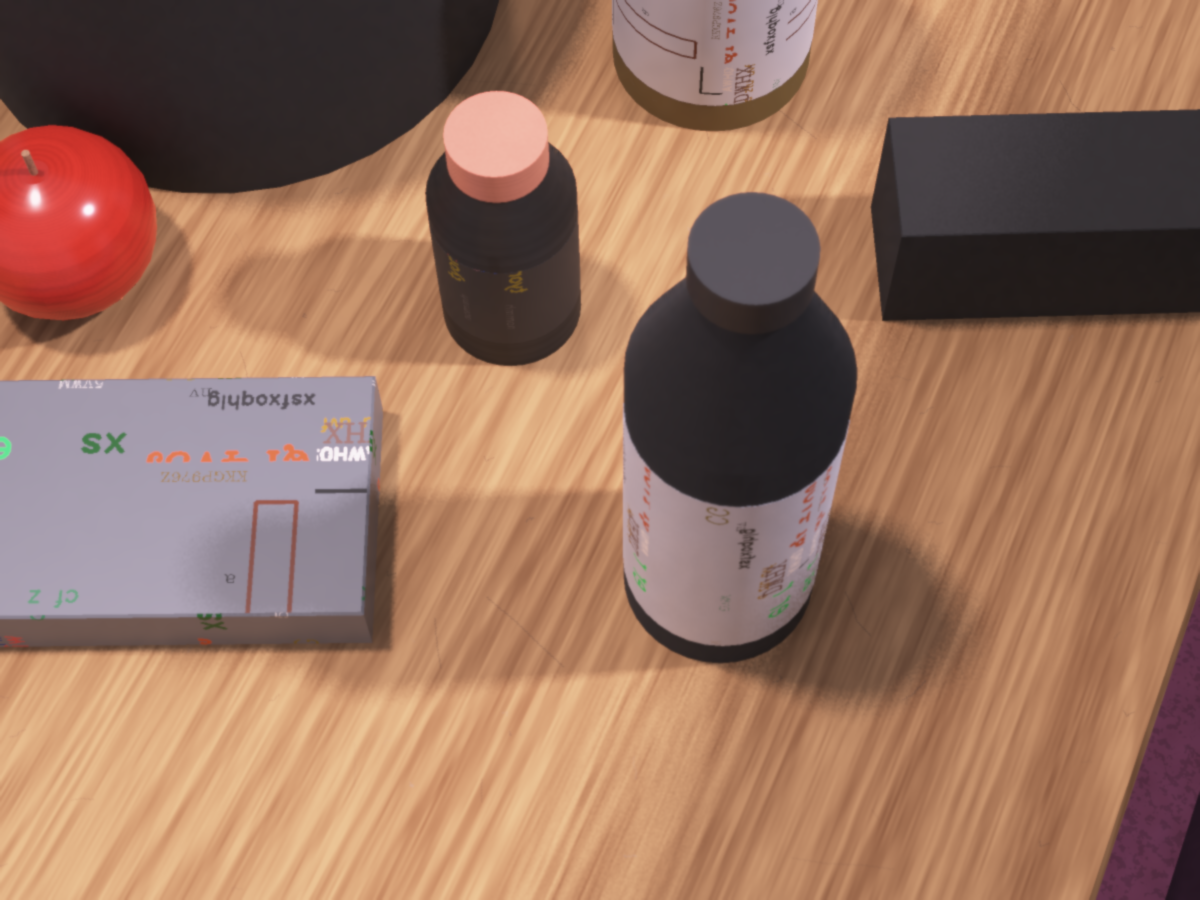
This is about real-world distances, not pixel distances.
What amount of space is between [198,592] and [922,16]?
33.0 cm

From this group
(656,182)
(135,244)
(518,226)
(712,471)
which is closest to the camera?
(712,471)

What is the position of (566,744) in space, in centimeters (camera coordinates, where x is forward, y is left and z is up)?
(59.4, 1.0, -8.7)

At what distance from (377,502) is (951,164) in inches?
8.19

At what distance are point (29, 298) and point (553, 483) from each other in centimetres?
17.4

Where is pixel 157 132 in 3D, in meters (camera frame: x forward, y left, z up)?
(0.651, 0.144, 0.103)

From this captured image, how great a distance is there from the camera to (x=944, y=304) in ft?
2.129

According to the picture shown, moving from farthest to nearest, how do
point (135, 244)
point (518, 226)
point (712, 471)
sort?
point (135, 244) > point (518, 226) > point (712, 471)

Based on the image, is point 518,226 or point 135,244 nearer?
point 518,226

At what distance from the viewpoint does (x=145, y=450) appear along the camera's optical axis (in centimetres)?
61.2

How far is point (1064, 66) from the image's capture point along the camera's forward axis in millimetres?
703

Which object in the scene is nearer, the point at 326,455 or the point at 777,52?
the point at 326,455

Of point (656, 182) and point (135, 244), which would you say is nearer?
point (135, 244)

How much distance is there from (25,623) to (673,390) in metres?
0.228

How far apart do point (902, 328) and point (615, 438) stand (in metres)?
0.103

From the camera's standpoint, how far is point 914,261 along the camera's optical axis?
62.5 cm

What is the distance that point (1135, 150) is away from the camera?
62.5cm

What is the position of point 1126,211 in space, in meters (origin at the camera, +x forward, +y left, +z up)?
(0.615, -0.162, 0.073)

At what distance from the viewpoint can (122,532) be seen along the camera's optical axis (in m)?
0.600

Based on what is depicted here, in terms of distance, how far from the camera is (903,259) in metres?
0.624

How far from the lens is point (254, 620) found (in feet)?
1.939

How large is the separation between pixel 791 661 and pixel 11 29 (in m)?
0.311

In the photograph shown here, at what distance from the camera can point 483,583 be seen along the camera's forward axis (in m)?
0.617
